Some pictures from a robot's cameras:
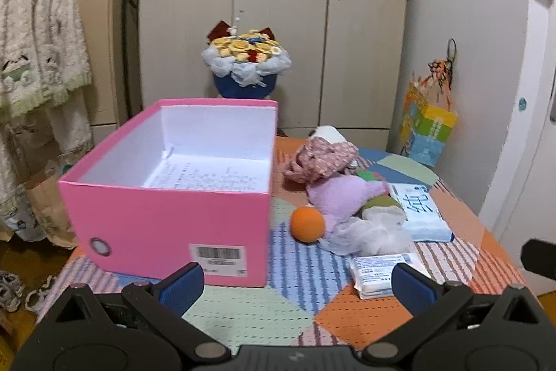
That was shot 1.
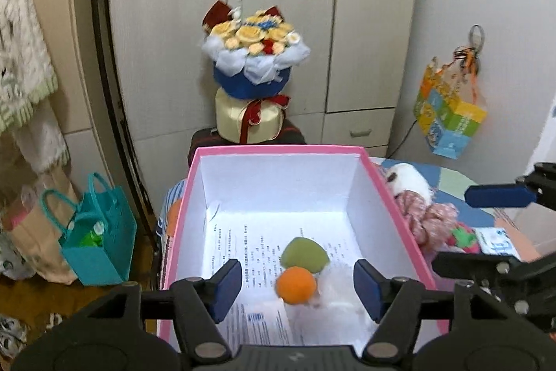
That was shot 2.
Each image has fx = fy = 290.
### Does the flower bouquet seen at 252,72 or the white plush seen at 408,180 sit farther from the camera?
For the flower bouquet seen at 252,72 versus the white plush seen at 408,180, the deeper object is the flower bouquet.

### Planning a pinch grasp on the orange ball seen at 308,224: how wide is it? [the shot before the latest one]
To fit around the orange ball seen at 308,224, the fingers should spread 3.9 cm.

